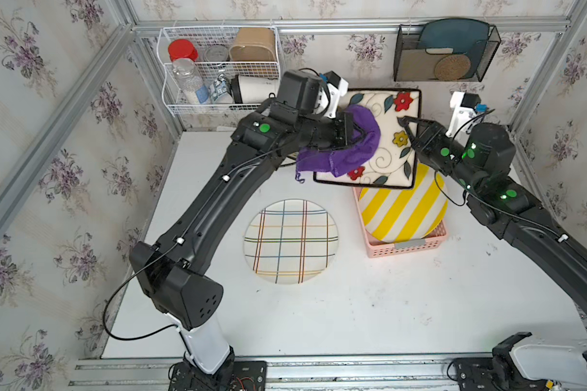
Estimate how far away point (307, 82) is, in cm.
55.2
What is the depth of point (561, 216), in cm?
104.8
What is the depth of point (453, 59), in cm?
96.9
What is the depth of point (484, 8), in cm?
96.6
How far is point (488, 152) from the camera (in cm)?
53.5
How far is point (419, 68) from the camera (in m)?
0.988
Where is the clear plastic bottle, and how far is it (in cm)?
(183, 69), 86.8 cm
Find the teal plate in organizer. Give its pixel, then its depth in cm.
(469, 37), 97.3 cm
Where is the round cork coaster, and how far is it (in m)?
(450, 67), 0.987 m
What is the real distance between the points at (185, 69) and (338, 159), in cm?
46.4
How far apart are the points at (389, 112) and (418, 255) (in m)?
0.413
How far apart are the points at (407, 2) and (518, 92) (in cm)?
51.3
